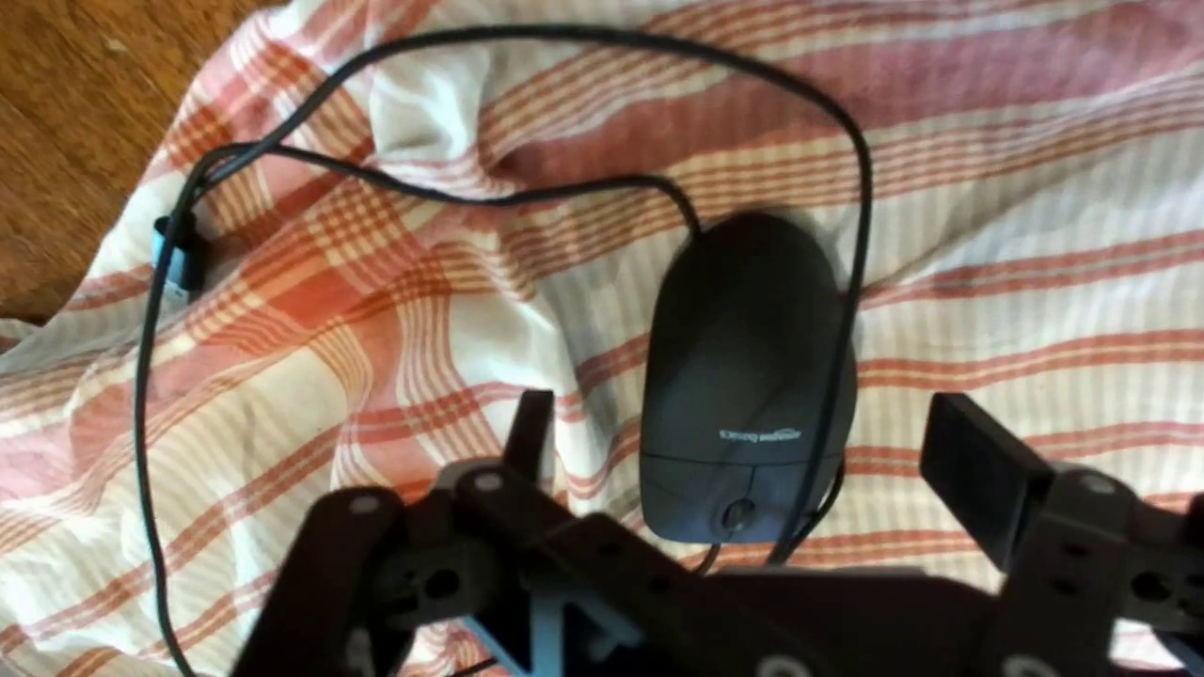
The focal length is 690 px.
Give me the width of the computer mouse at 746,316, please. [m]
Something like 0.057 meters.
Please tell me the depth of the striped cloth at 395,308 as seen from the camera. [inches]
7.7 inches from the camera.
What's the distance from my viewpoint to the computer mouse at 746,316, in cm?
That's 17.8 centimeters.
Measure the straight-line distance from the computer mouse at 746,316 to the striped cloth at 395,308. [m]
About 0.098 meters apart.
